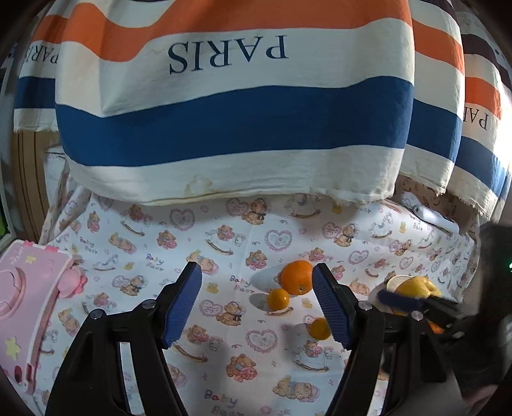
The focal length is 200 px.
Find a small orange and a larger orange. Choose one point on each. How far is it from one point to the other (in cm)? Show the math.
Small orange: pixel (278, 299), depth ≈ 22.6 cm
Larger orange: pixel (296, 275), depth ≈ 24.6 cm
Difference across the image ≈ 3.6 cm
Depth difference = 24.6 - 22.6 = 2.0 cm
Straight-line distance = √(difference across the image² + depth difference²) = √(3.6² + 2.0²) = 4.1 cm
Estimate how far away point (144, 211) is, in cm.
24.2
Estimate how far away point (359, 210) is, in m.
0.247
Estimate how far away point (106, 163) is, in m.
0.156
